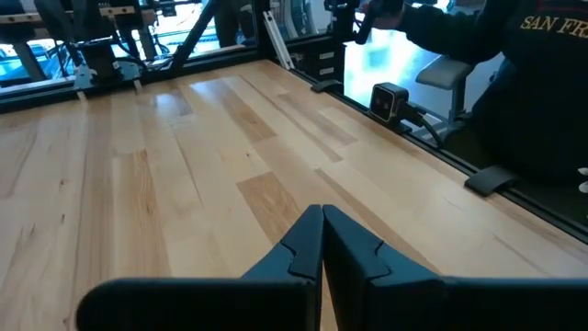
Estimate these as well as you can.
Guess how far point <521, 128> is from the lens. 494 mm.
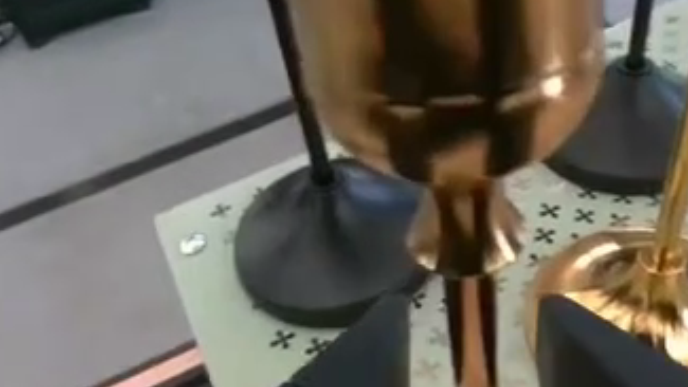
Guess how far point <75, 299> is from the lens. 1586 mm.
